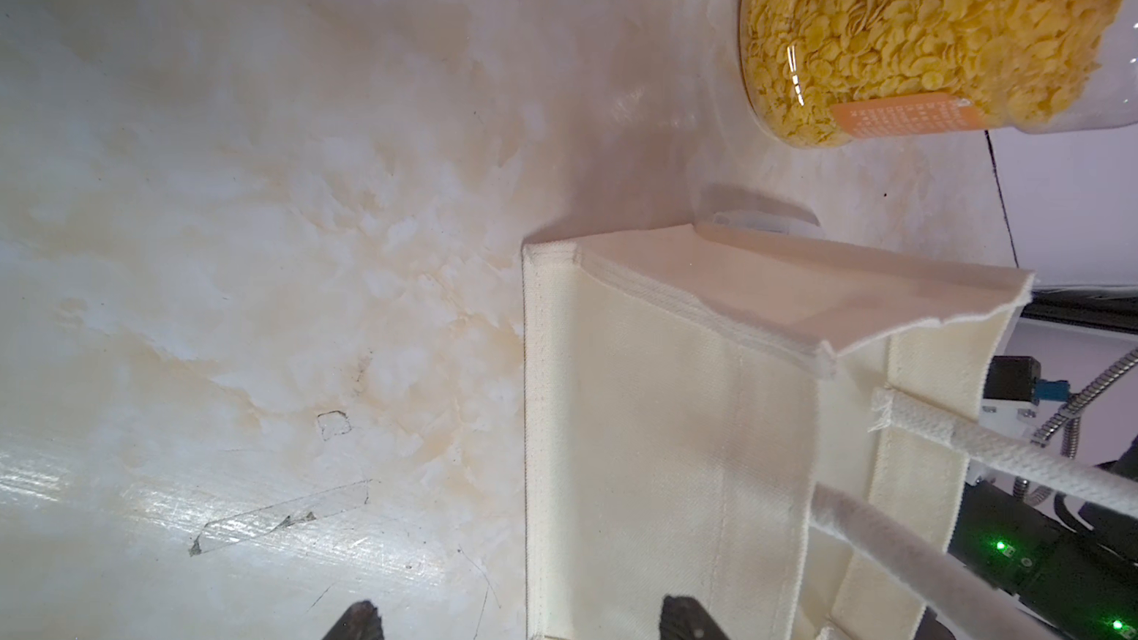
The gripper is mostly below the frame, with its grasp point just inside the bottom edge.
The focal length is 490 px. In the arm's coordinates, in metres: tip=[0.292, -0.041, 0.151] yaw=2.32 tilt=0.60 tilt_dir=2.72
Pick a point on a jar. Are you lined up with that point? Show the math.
Jar: at (899, 34)
Where the gripper would land if lowered vertically: (341, 412)
Gap right in the image ≈ 0.239 m
Gap up in the image ≈ 0.149 m
Image right, in the arm's axes = (cos(yaw), sin(yaw)) = (cos(2.32), sin(2.32)) = (-0.681, 0.732)
Image up, in the arm's axes = (-sin(yaw), cos(yaw)) = (-0.732, -0.681)
Move = gap right × image right + gap up × image up = 0.239 × (-0.681, 0.732) + 0.149 × (-0.732, -0.681) = (-0.272, 0.073) m
New position = tip + move = (0.292, -0.041) + (-0.272, 0.073) = (0.020, 0.032) m
Length of the move = √((-0.272)² + 0.073²) = 0.282 m
Lined up (within 0.02 m)? 0.282 ≥ 0.02, so no
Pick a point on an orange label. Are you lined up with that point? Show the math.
Orange label: at (923, 113)
Where the gripper would land if lowered vertically: (341, 412)
Gap right in the image ≈ 0.270 m
Gap up in the image ≈ 0.122 m
Image right, in the arm's axes = (cos(yaw), sin(yaw)) = (cos(2.32), sin(2.32)) = (-0.681, 0.732)
Image up, in the arm's axes = (-sin(yaw), cos(yaw)) = (-0.732, -0.681)
Move = gap right × image right + gap up × image up = 0.270 × (-0.681, 0.732) + 0.122 × (-0.732, -0.681) = (-0.273, 0.115) m
New position = tip + move = (0.292, -0.041) + (-0.273, 0.115) = (0.019, 0.074) m
Length of the move = √((-0.273)² + 0.115²) = 0.296 m
Lined up (within 0.02 m)? 0.296 ≥ 0.02, so no
